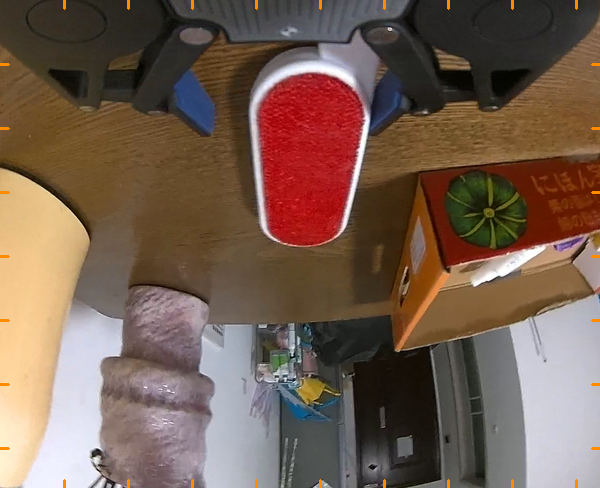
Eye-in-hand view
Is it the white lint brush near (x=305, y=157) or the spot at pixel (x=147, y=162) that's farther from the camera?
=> the spot at pixel (x=147, y=162)
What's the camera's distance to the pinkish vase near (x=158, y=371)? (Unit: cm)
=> 28.1 cm
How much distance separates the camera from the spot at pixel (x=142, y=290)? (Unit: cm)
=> 33.6 cm
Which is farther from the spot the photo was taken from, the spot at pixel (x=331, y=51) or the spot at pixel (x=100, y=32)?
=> the spot at pixel (x=331, y=51)
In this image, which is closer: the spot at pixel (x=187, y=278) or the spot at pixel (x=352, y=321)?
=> the spot at pixel (x=187, y=278)
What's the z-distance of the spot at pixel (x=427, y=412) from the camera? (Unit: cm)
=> 377.2 cm
